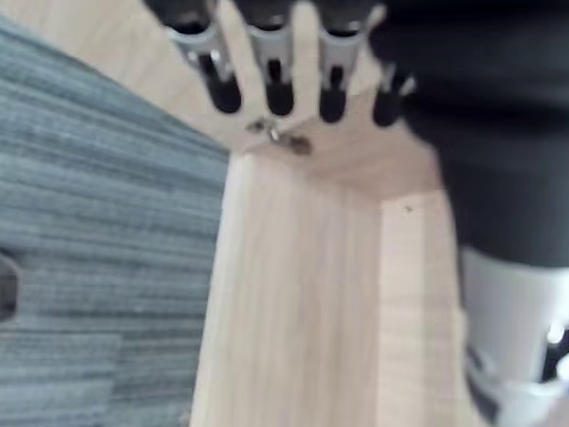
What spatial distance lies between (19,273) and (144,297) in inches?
5.78

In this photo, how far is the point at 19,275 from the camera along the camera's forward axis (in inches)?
18.99

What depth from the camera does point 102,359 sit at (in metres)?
0.521

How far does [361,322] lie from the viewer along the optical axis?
0.695 m

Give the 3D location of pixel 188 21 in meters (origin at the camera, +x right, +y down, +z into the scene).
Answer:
(-0.023, -0.047, 0.091)

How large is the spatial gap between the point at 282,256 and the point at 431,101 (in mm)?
574

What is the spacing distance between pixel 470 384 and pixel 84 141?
1.907 ft

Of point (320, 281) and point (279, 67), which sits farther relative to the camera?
point (320, 281)

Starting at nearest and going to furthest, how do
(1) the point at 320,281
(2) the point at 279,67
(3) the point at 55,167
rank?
(2) the point at 279,67 → (3) the point at 55,167 → (1) the point at 320,281

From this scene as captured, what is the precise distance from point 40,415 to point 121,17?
47.0 centimetres

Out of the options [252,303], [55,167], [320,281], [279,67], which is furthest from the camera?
[320,281]

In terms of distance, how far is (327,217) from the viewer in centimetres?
68.0

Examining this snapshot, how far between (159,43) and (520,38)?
1.424 ft

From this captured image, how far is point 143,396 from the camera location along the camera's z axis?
21.34 inches

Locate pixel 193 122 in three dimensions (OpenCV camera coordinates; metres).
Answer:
(-0.135, -0.138, 0.557)

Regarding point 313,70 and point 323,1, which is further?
point 313,70

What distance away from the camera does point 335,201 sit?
69.7 centimetres

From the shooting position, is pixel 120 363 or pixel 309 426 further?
pixel 309 426

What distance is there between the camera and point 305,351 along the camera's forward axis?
2.038ft

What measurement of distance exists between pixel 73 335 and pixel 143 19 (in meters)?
0.395

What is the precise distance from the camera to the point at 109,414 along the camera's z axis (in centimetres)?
51.8

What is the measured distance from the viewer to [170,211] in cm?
59.1

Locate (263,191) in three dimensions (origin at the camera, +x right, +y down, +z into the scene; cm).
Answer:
(-3.5, -3.9, 61.2)
